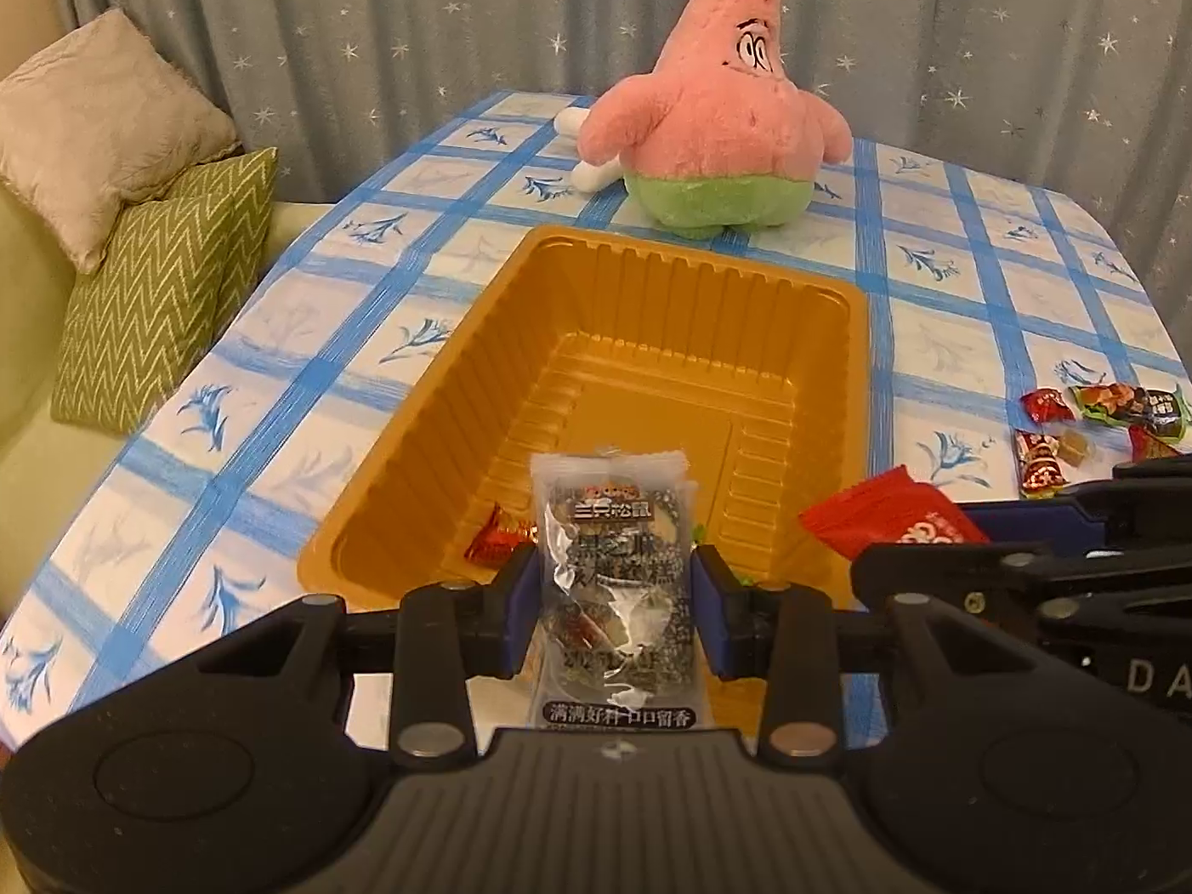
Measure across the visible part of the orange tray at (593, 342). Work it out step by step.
True size ≈ 22.1 cm
Edge pixels: (391, 418), (865, 411)
Size in pixels = √((865 - 391)² + (418 - 411)²) = 474 px
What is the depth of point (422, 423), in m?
0.28
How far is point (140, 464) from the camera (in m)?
0.33
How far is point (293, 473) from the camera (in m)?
0.33
